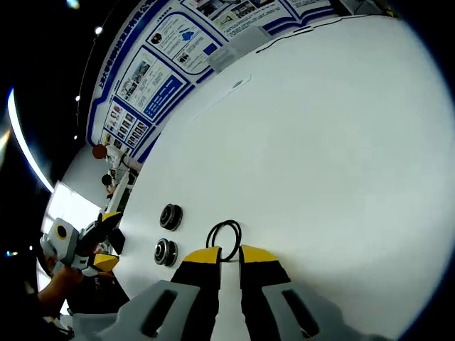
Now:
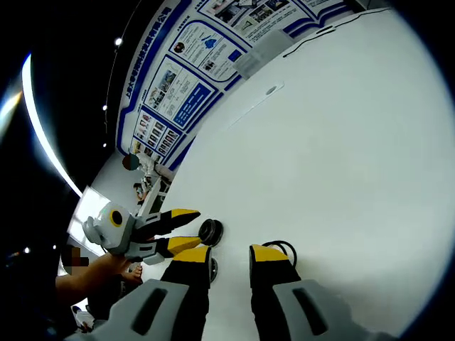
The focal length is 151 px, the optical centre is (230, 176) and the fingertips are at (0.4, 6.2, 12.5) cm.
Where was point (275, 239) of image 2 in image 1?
[227, 219]
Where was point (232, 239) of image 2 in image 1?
[192, 223]
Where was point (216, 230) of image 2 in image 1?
[176, 214]
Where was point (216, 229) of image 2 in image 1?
[175, 213]
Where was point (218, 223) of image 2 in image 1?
[178, 208]
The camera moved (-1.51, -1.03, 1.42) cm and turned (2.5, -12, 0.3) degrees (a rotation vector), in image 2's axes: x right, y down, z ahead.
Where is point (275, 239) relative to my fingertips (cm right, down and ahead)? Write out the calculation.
Match in image 1: (227, 219)
Lens distortion: too large to triangulate
Estimated depth ≈ 13.7 cm
Right of the camera ≈ 4.5 cm
Down from the camera ≈ 6.4 cm
From the fingertips = (right, down, depth) - fingertips = (4.5, 6.4, 13.7) - (0.4, 6.2, 12.5) = (4.1, 0.2, 1.2) cm
Would closing now pinch that exact spot? maybe
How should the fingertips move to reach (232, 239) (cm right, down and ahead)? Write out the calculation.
Match in image 1: (192, 223)
Lens distortion: too large to triangulate
Estimated depth ≈ 18.9 cm
Right of the camera ≈ 0.2 cm
Down from the camera ≈ 8.4 cm
From the fingertips = (right, down, depth) - fingertips = (0.2, 8.4, 18.9) - (0.4, 6.2, 12.5) = (-0.2, 2.2, 6.4) cm
Would closing now pinch that exact spot? no
